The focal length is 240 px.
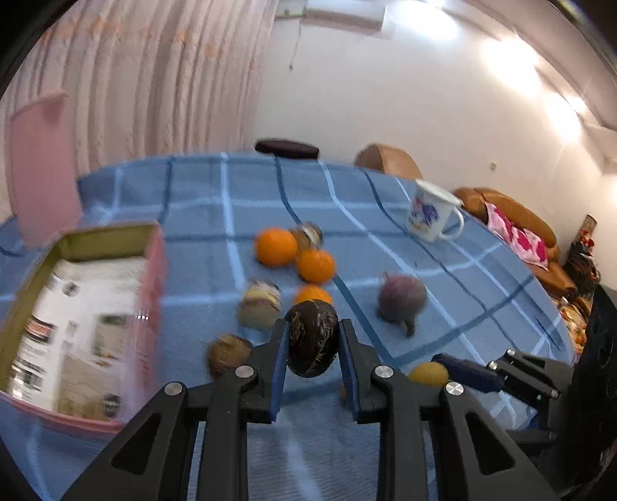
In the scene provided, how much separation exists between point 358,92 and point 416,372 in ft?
8.876

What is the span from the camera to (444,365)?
0.138 meters

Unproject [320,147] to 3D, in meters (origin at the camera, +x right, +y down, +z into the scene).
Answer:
(0.107, -1.320, 2.417)

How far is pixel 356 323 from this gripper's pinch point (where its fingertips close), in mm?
102

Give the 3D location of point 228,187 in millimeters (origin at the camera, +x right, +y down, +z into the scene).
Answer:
(-146, -138, 384)

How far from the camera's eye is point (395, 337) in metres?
0.213

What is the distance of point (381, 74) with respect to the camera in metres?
1.825

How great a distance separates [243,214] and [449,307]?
0.319m

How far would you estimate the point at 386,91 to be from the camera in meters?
1.939

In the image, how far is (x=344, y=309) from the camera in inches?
9.11

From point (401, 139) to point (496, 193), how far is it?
132.0 centimetres

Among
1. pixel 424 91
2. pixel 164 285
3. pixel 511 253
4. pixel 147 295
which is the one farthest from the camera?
pixel 424 91

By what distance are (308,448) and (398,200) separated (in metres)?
0.521

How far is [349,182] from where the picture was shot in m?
0.483

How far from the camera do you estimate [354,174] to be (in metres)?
0.496

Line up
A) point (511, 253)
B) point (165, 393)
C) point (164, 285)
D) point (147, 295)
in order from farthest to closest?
point (511, 253) → point (164, 285) → point (147, 295) → point (165, 393)

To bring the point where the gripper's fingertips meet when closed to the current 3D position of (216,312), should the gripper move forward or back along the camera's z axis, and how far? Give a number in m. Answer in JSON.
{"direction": "forward", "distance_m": 0.063}

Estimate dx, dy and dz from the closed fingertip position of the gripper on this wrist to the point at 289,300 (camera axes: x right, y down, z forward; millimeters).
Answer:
(-21, -1, 96)

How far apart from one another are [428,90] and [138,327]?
295.2cm

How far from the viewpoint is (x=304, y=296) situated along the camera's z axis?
19.2 cm

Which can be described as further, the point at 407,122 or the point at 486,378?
the point at 407,122

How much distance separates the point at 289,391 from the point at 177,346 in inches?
3.68

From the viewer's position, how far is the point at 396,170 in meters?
1.333

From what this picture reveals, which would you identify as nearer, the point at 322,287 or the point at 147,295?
the point at 147,295

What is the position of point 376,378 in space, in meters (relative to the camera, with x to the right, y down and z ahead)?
(0.023, 0.040, 0.074)

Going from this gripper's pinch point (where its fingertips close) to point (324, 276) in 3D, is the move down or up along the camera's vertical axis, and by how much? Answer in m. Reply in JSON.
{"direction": "up", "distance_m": 0.023}

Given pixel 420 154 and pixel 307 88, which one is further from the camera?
pixel 420 154
